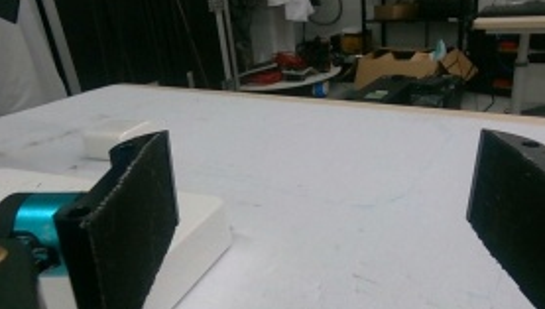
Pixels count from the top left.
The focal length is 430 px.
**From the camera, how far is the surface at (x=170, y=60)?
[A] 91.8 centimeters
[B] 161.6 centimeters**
[B] 161.6 centimeters

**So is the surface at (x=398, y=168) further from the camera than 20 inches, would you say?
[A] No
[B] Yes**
[A] No

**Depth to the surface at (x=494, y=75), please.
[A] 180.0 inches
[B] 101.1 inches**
[B] 101.1 inches

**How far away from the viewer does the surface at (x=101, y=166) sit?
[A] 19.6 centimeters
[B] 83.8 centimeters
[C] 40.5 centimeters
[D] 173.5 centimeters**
[C] 40.5 centimeters

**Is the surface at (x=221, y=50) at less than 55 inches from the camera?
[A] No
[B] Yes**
[A] No

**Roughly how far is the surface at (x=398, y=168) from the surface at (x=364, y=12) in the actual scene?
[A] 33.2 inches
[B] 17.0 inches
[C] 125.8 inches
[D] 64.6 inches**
[C] 125.8 inches

